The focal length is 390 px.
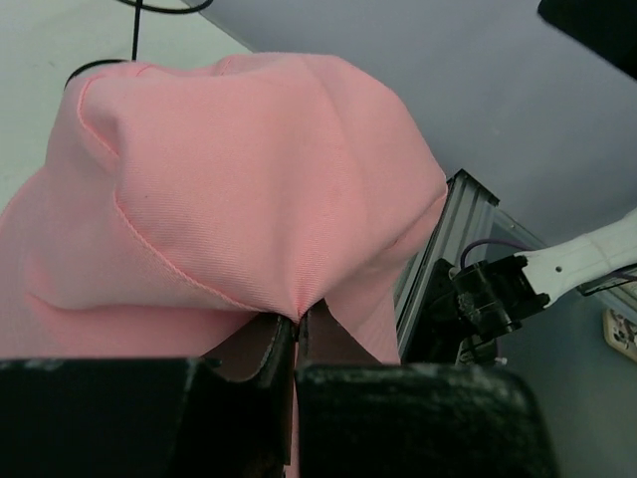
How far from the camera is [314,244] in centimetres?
11.6

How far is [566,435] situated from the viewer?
538 millimetres

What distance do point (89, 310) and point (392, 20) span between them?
0.623 metres

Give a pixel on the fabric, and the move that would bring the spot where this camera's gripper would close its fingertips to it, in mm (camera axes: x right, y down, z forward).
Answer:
[250,179], offset (-14, -35, -37)

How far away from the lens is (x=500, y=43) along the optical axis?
551 millimetres

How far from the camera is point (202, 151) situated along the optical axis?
0.362ft

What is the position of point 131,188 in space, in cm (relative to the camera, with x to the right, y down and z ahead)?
(-4.8, -1.4, 10.1)

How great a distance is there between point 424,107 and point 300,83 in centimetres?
59.1

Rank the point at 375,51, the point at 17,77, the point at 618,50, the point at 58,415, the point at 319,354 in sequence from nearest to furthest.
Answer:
the point at 58,415, the point at 319,354, the point at 618,50, the point at 17,77, the point at 375,51

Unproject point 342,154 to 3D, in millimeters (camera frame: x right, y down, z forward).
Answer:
(9, -30, 132)

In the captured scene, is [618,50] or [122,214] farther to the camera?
[618,50]

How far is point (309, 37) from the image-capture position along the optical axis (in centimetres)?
67.7

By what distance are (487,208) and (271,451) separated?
0.720 metres

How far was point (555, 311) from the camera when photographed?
64.9cm

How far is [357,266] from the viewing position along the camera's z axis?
124 millimetres

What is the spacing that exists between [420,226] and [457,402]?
0.132 m

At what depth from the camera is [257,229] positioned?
0.108 metres

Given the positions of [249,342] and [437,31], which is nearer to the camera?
[249,342]
